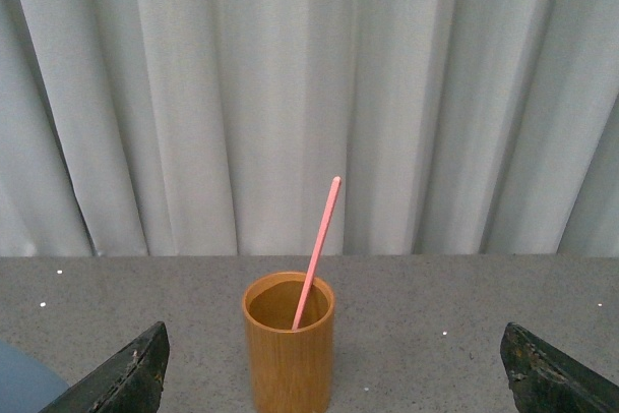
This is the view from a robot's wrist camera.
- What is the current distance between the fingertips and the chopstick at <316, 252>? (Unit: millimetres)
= 268
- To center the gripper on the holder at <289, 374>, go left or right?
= left
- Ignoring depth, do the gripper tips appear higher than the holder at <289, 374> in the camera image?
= yes
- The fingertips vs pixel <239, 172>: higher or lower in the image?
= lower
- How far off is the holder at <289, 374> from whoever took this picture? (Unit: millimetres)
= 343
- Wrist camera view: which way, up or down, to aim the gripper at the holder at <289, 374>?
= down
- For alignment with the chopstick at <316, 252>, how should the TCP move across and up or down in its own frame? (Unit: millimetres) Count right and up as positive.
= (11, -123)
